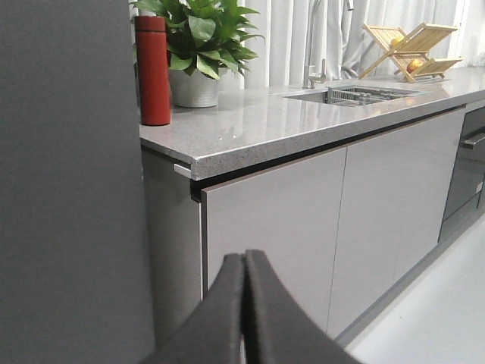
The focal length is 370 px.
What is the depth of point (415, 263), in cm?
184.6
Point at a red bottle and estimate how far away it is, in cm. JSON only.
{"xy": [154, 67], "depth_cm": 85.0}
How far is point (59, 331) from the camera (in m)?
0.615
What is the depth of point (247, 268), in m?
0.100
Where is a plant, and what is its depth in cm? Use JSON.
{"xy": [201, 31], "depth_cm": 100.4}
